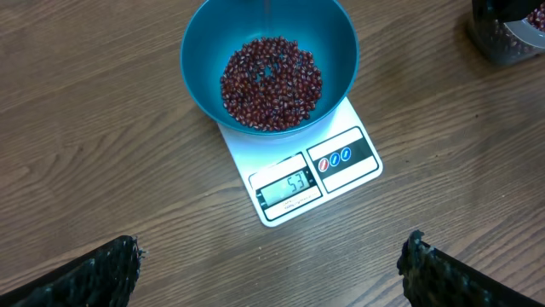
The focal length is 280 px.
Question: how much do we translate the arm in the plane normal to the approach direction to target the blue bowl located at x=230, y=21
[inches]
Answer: 1.8 in left, then 2.7 in up.

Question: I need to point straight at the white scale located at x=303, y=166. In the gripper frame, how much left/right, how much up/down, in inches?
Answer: 1.3 in right, then 3.1 in down.

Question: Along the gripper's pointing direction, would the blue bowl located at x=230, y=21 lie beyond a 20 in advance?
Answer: No.

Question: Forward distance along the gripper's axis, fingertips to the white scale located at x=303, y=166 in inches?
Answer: 8.0 in.

